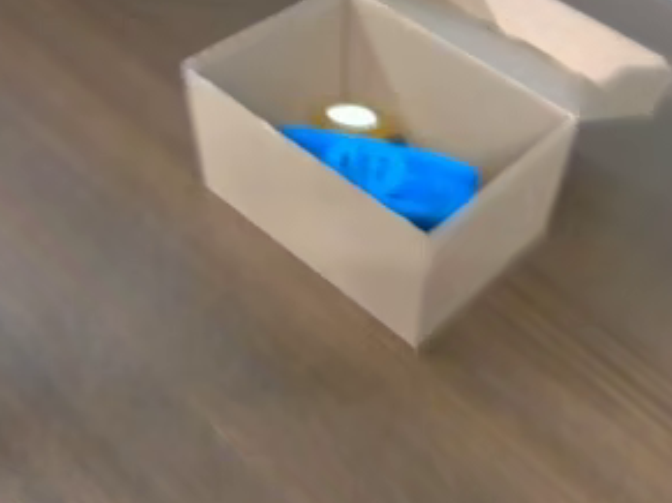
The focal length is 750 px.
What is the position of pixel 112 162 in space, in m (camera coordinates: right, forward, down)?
(-0.154, 0.550, -0.062)

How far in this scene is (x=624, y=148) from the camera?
1.840 feet

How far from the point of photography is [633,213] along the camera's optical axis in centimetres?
51.8

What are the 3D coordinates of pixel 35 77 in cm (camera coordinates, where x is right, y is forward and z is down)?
(-22.7, 60.9, -13.3)

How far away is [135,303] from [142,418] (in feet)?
0.261

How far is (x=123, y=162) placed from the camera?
21.66 inches

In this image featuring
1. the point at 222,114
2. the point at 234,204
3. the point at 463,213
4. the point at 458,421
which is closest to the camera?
the point at 463,213

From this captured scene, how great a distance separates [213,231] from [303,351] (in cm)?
11.2

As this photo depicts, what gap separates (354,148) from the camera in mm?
493

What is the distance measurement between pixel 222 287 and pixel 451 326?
144mm

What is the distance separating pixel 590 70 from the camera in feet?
1.789

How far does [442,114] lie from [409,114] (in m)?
0.032

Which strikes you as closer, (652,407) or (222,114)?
(652,407)

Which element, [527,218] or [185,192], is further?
[185,192]

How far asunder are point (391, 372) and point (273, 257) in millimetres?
113

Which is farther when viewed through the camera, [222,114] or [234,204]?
[234,204]

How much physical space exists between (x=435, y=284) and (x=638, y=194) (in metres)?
0.214

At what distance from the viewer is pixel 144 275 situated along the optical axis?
1.588 ft

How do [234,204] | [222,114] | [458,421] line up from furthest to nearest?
[234,204], [222,114], [458,421]

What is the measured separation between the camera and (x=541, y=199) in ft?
1.517

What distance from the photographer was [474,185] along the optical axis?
19.43 inches

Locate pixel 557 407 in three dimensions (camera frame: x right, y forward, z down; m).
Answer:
(0.129, 0.419, 0.090)

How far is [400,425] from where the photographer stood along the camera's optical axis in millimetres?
414
